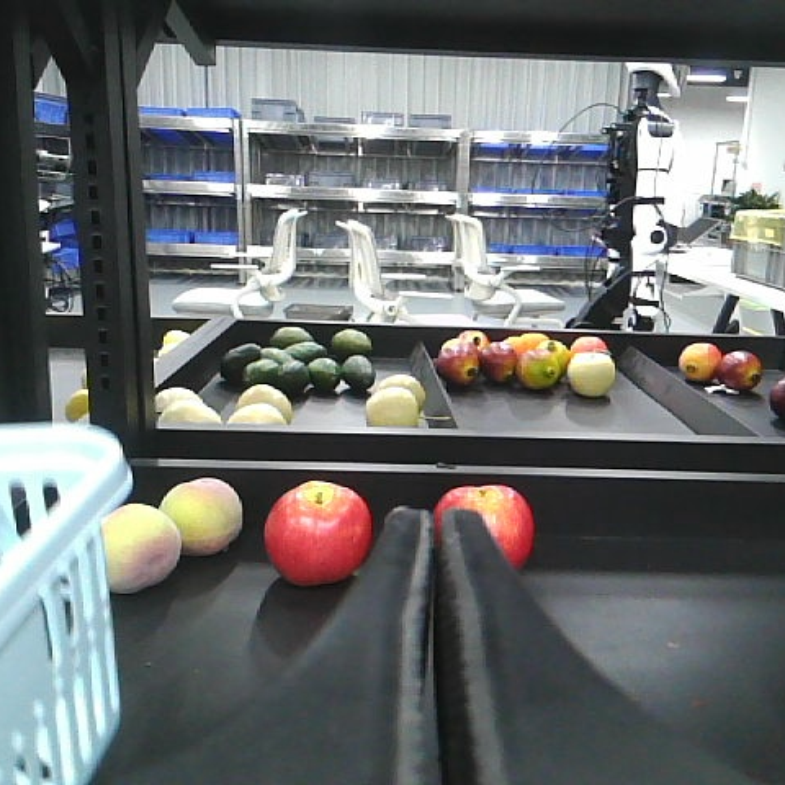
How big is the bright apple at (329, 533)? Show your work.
True size ≈ 9.7 cm
Opposite edges: (264, 533), (372, 533)
Size in pixels = 372 - 264 = 108 px
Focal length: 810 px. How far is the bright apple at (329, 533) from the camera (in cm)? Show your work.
Depth = focal length × true size / size in pixels = 810 × 9.7 / 108 = 72.7 cm
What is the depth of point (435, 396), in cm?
124.0
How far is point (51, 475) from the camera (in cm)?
43.6
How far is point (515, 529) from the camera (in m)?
0.738
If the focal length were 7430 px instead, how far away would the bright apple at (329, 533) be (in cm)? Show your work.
Depth = focal length × true size / size in pixels = 7430 × 9.7 / 108 = 667.3 cm
